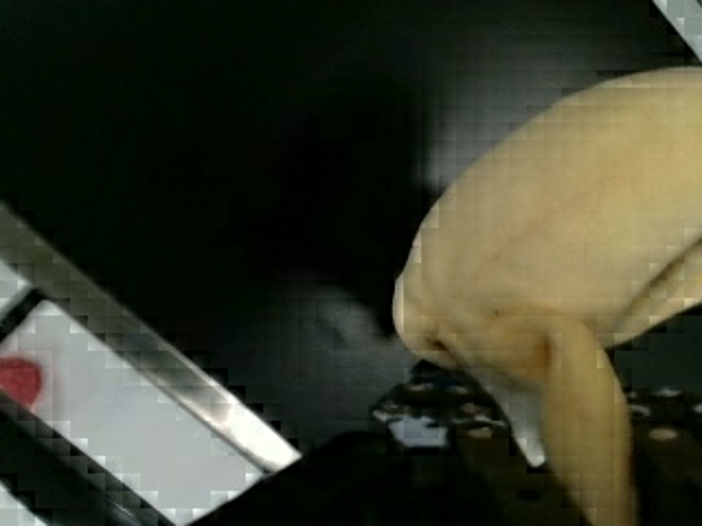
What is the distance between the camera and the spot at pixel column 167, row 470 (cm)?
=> approximately 44.5 centimetres
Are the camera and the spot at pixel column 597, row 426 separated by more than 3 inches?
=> yes
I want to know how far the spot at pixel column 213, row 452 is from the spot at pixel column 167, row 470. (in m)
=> approximately 0.034 metres
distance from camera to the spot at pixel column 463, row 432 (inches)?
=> approximately 4.5 inches
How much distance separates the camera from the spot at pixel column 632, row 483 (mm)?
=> approximately 122 millimetres
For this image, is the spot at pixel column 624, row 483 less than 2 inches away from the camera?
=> no
